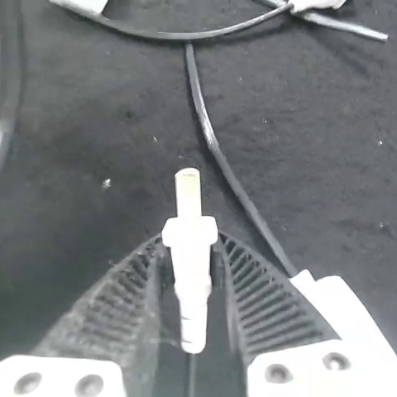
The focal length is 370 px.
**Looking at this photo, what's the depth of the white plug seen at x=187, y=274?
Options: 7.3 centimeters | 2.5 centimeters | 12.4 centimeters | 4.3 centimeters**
12.4 centimeters

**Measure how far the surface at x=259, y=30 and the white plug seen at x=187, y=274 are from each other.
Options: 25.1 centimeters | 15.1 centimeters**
15.1 centimeters

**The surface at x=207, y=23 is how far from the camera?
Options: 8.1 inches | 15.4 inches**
8.1 inches

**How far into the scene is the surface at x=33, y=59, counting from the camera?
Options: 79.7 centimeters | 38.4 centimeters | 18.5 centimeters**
18.5 centimeters

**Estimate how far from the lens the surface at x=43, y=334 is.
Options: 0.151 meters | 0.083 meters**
0.151 meters

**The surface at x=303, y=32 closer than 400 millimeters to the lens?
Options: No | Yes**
Yes

